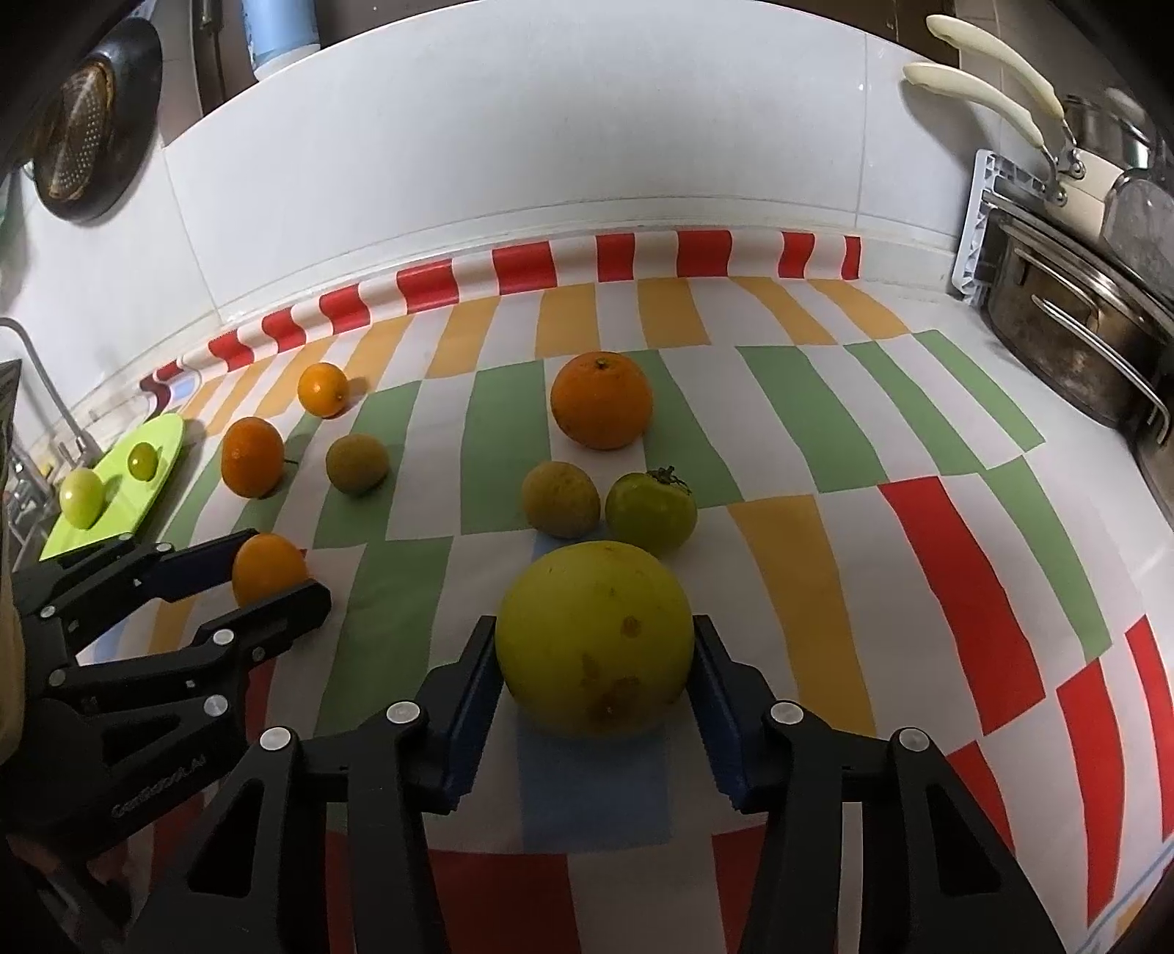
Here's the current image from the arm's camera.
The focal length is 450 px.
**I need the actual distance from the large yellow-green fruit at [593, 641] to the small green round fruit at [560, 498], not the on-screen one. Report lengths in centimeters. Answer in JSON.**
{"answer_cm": 6.9}

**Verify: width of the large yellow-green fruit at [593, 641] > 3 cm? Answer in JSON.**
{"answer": true}

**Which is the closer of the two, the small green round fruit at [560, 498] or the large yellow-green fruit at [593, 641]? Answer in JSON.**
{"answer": "large yellow-green fruit"}

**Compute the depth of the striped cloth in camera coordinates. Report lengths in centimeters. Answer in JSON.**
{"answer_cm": 14.2}

